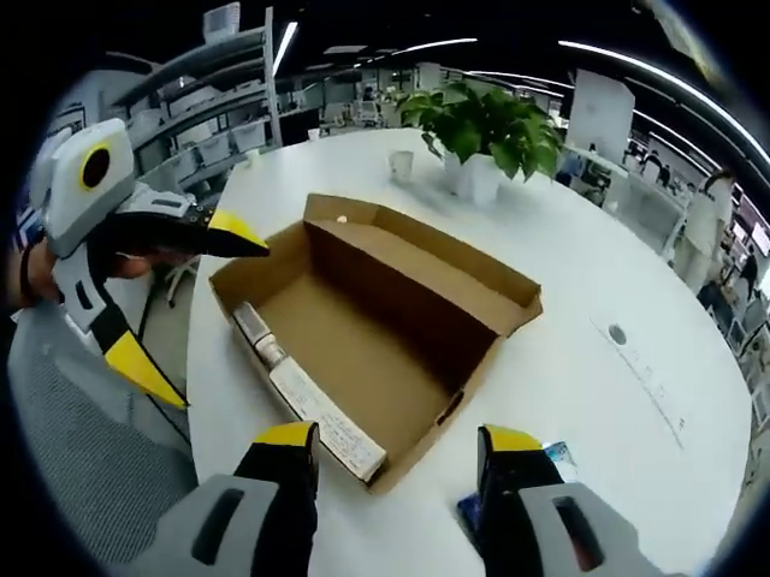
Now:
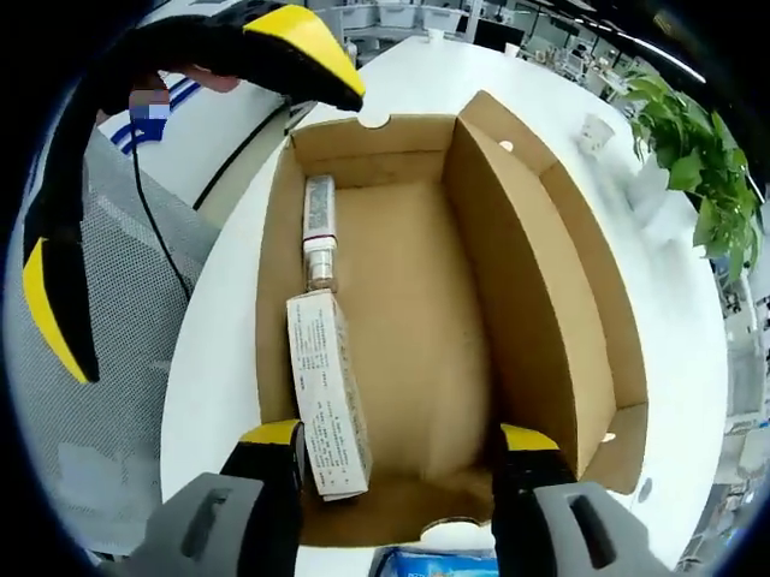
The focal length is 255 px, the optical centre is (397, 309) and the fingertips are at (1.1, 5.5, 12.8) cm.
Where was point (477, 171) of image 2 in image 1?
[334, 246]
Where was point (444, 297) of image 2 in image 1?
[360, 328]
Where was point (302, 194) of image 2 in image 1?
[234, 320]
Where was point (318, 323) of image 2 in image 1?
[294, 375]
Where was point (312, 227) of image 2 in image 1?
[254, 335]
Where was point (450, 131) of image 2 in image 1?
[304, 231]
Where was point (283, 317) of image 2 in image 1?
[270, 388]
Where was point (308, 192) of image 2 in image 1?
[238, 317]
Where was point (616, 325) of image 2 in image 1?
[484, 270]
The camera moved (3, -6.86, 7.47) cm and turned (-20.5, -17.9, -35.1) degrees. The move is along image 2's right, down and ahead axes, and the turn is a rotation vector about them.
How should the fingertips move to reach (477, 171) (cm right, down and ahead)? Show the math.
Same point in image 1: (334, 246)
Lens distortion: too large to triangulate
Depth by eye ~ 17.7 cm
Right of the camera ~ 6.4 cm
Down from the camera ~ -11.2 cm
From the fingertips = (right, down, depth) - fingertips = (6.4, -11.2, 17.7) - (1.1, 5.5, 12.8) = (5.3, -16.7, 4.9) cm
Between the fingers? no
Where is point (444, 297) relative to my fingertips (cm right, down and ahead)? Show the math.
Same point in image 1: (360, 328)
Lens distortion: small
With the camera's turn undone = (360, 328) rotated by (20.5, 17.9, 35.1) degrees = (461, 238)
Parallax in y = 238 - 297 = -59 px
Pixels from centre = 238 - 309 = -71 px
Depth = (focal length * move down - pixels from centre * move ahead) / parallax = (255 * (-6.86) - (-71) * 7.47) / (-59) = (-1749.3 - (-530.37)) / (-59) = -1218.93 / (-59) = 20.7 cm
Right of the camera = (x - centre x) * depth / focal length = (444 - 397) * 20.7 / 255 = 3.8 cm
Down from the camera = (y - centre y) * depth / focal length = (297 - 309) * 20.7 / 255 = -1.0 cm
From the fingertips = (right, down, depth) - fingertips = (3.8, -1.0, 20.7) - (1.1, 5.5, 12.8) = (2.7, -6.5, 7.9) cm
Between the fingers? no
